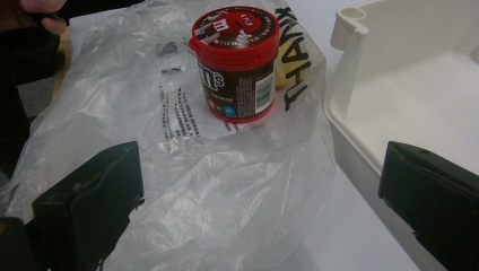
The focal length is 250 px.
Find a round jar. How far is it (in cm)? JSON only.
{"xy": [235, 32], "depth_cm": 16.6}
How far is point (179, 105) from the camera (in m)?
0.23
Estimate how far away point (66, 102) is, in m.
0.16
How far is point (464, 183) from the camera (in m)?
0.06
